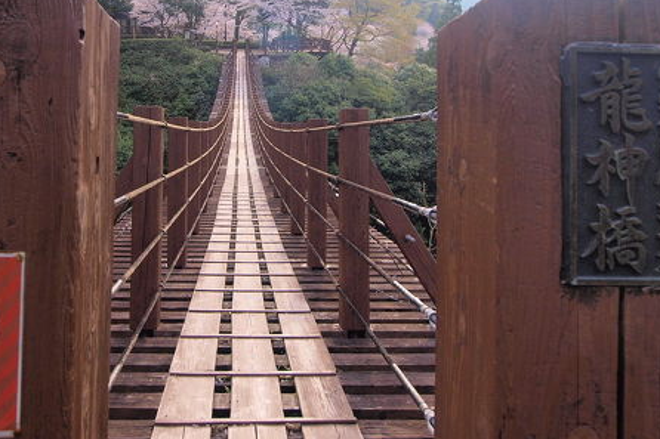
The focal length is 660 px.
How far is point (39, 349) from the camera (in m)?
1.30
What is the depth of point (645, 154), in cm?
129.3
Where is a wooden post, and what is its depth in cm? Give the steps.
Location: (354, 218)
Edge pixels: (354, 108), (354, 330)
Size in the image = 330 - 108 = 222 px
True size ~ 100.5 cm
Distance = focal length * true size / size in the image = 660 * 100.5 / 222 = 298.8 cm
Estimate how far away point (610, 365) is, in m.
1.30
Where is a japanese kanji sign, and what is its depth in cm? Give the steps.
Location: (625, 164)
Edge pixels: (622, 46), (625, 283)
Size in the image = sqrt((625 - 622)**2 + (283 - 46)**2) = 237 px
True size ~ 46.7 cm
Distance = focal length * true size / size in the image = 660 * 46.7 / 237 = 130.1 cm
